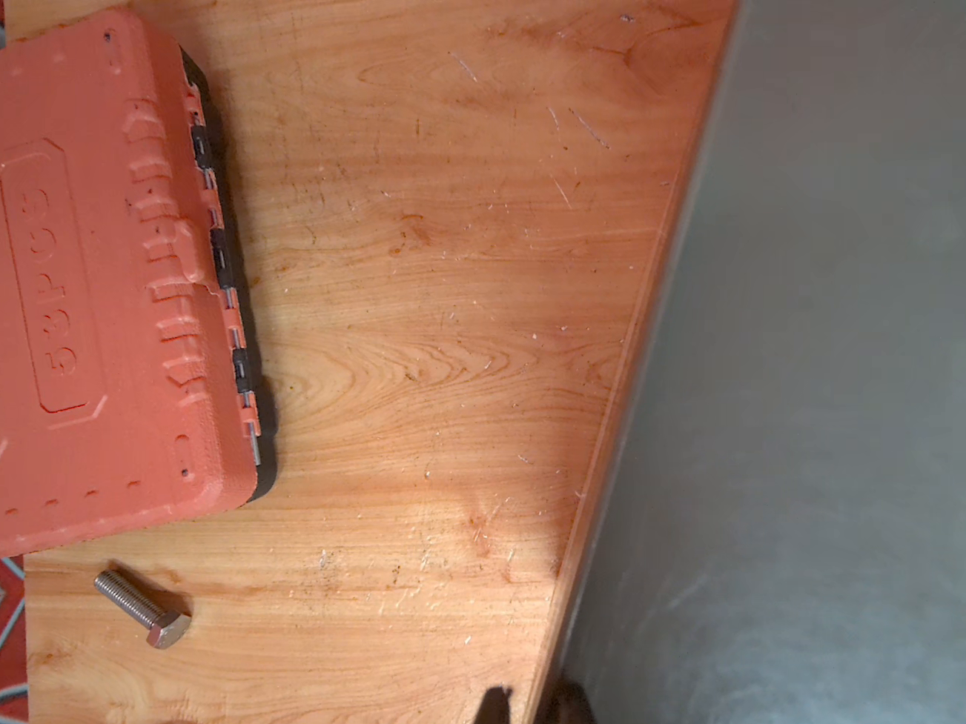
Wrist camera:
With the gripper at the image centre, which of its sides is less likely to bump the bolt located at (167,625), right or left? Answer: right
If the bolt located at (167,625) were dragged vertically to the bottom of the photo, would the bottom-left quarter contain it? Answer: yes
